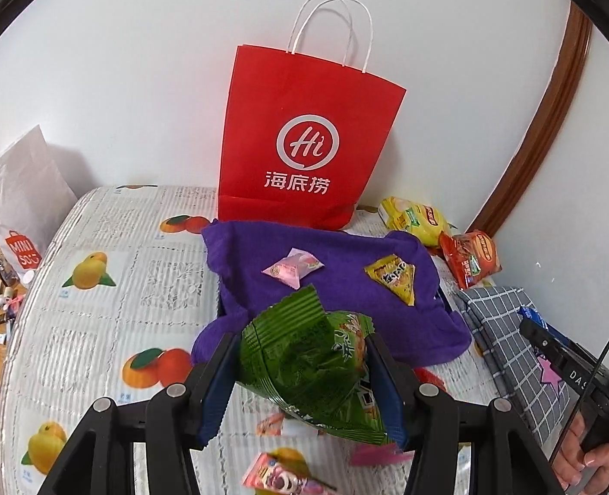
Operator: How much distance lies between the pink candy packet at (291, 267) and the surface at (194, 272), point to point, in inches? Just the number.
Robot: 5.0
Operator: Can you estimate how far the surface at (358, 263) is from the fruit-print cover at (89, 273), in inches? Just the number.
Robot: 15.8
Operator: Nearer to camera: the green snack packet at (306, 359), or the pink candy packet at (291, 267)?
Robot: green snack packet
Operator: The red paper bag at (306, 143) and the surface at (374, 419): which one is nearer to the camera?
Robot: surface at (374, 419)
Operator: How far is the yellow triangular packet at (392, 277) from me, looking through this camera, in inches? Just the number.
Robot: 14.5
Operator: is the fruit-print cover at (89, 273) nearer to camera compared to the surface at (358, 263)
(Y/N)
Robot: Y.
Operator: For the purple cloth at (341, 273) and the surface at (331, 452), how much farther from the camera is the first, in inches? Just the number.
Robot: 7.3
